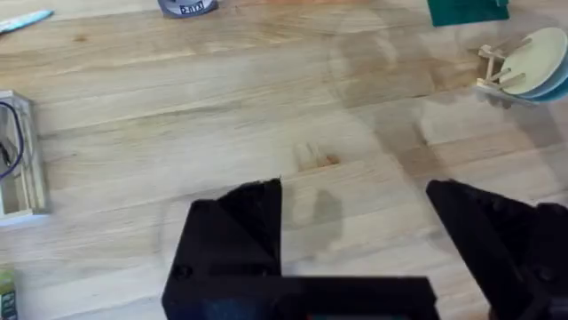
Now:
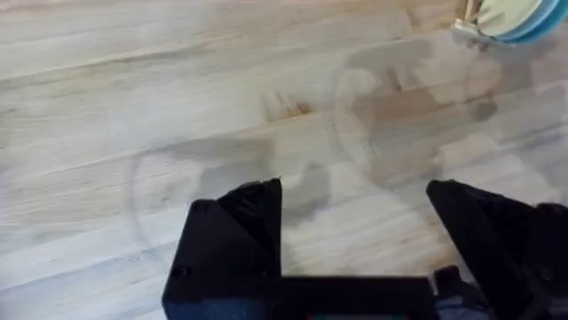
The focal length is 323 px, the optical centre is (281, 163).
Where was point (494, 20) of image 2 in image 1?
[516, 80]
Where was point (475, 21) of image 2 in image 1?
[497, 81]
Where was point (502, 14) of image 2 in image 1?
[523, 74]
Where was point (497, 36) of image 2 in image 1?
[520, 95]
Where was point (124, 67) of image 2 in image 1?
[172, 119]
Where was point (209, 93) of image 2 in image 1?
[245, 143]
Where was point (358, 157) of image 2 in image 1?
[385, 207]
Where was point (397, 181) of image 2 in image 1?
[424, 233]
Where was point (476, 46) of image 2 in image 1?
[499, 104]
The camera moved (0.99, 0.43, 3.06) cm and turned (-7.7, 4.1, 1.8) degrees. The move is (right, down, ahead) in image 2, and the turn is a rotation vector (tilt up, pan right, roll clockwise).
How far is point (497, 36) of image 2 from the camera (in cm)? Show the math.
Same point in image 1: (520, 95)
Lens distortion: small
With the camera's turn undone = (520, 95) rotated by (7.7, -4.1, -1.8) degrees = (491, 45)
Parallax in y = 45 − 36 = 9 px, too small to triangulate
Depth by eye ≈ 54.1 cm
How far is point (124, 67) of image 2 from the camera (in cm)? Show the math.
Same point in image 1: (172, 119)
Lens distortion: small
With the camera's turn undone = (172, 119) rotated by (7.7, -4.1, -1.8) degrees = (140, 76)
Parallax in x = 140 − 124 = 16 px
Pixels from centre = 140 − 281 = -141 px
Depth = (focal length × move right − pixels from centre × move ahead) ÷ parallax = (323 × 0.99 − (-141) × 3.06) ÷ 16 = (319.77 − (-431.46)) ÷ 16 = 751.23 ÷ 16 = 47.0 cm
